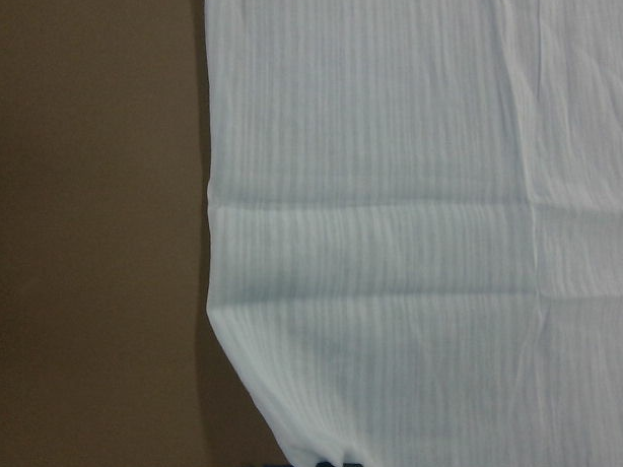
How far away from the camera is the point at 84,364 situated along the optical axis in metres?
0.18

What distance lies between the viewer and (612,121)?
0.786ft

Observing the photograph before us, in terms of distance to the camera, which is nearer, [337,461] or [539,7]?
[337,461]

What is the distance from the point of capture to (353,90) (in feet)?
0.72

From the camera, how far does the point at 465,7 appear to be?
236 millimetres

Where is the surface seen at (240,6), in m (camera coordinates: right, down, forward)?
(-0.032, -0.104, 0.217)

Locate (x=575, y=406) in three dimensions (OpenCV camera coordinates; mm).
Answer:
(118, 78, 211)

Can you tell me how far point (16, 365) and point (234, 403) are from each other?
0.08 m

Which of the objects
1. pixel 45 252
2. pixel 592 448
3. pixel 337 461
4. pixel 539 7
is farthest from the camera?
pixel 539 7

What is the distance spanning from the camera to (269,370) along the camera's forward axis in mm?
186

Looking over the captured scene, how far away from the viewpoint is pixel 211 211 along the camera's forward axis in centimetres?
19.8

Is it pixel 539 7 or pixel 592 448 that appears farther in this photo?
pixel 539 7

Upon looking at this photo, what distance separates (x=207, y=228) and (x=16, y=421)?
0.10 m

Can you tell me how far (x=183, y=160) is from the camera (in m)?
0.20

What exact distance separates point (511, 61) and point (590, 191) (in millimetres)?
74

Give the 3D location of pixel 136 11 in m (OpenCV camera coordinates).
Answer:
(-0.078, -0.099, 0.209)

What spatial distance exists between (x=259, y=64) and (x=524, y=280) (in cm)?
15.5

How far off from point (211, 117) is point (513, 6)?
16.4 centimetres

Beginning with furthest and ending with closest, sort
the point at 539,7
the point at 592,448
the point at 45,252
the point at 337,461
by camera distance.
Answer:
the point at 539,7, the point at 592,448, the point at 45,252, the point at 337,461

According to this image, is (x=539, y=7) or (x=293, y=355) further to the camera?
(x=539, y=7)

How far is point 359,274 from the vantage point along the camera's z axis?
8.05 inches

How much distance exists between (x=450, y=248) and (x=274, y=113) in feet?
0.33

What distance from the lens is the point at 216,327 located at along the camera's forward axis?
0.623ft
